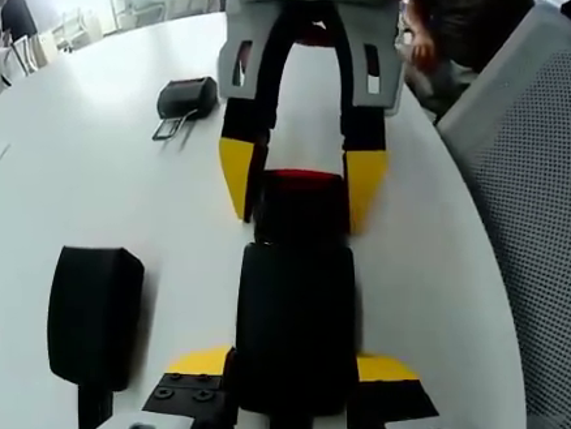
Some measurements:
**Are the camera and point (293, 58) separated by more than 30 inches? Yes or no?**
No

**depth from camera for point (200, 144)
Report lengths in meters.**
0.210 meters

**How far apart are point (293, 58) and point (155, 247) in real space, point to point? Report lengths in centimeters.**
28.8 centimeters

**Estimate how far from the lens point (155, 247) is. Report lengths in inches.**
6.1 inches

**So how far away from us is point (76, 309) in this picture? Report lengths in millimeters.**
101 millimeters

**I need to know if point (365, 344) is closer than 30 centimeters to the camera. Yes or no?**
Yes

